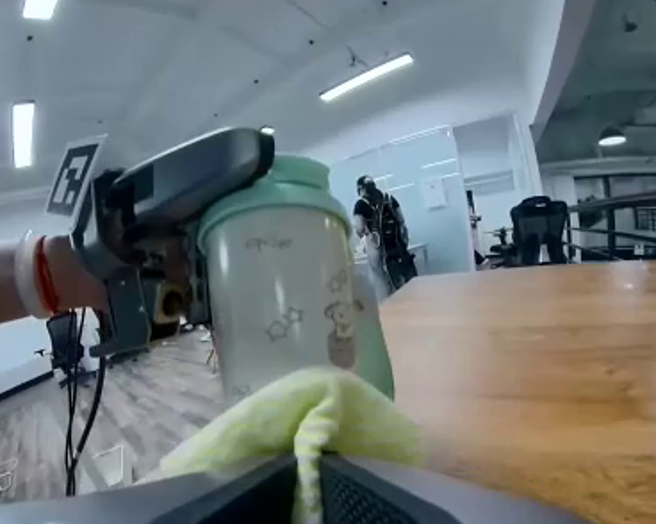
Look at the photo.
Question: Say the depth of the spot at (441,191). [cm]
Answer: I'd estimate 387.9 cm.

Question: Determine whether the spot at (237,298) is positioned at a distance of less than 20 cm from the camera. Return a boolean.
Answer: true

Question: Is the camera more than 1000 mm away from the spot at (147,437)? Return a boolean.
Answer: true

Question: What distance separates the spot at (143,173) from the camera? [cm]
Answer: Somewhere near 12.6 cm.

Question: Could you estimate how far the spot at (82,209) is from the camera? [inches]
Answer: The depth is 5.3 in.

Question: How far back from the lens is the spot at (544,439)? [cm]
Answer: Around 14.0 cm.

